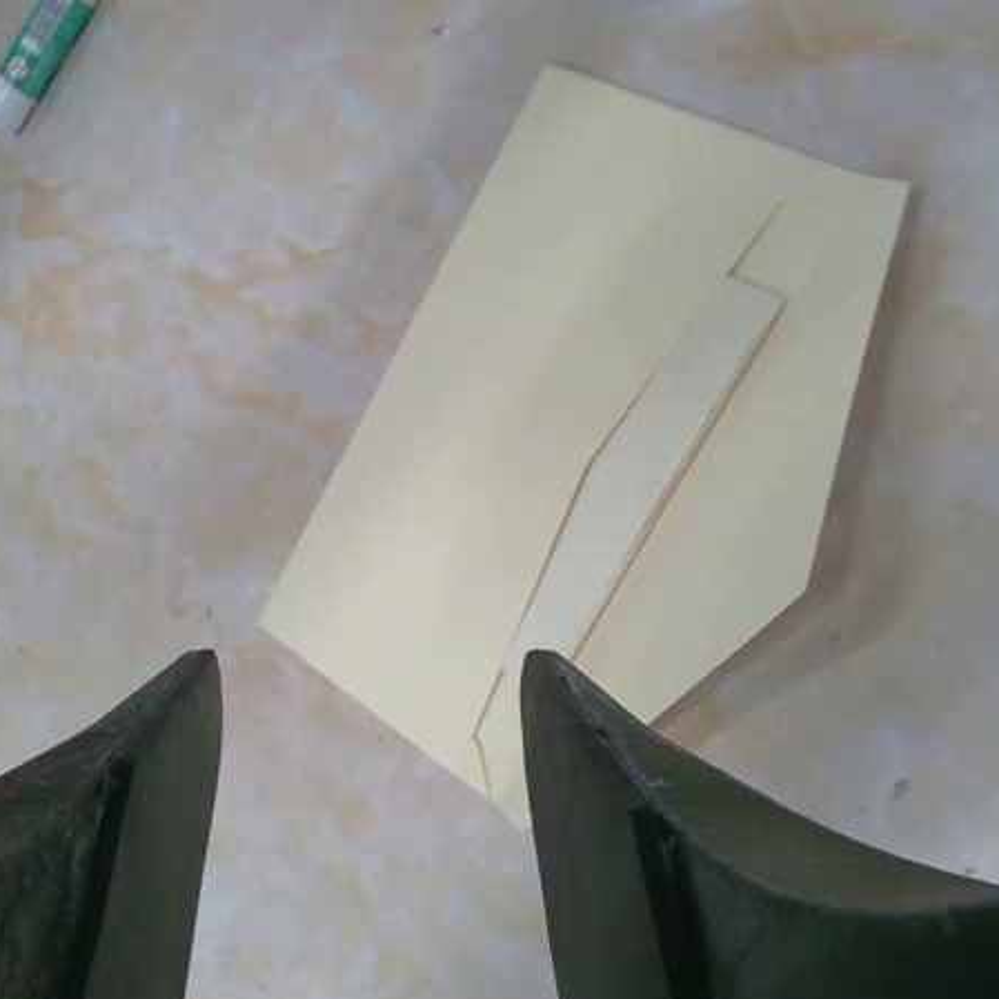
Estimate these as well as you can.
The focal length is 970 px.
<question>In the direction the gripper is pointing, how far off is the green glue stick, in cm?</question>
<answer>Approximately 35.2 cm</answer>
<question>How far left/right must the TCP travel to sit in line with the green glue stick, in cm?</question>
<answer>Left by 16.4 cm</answer>
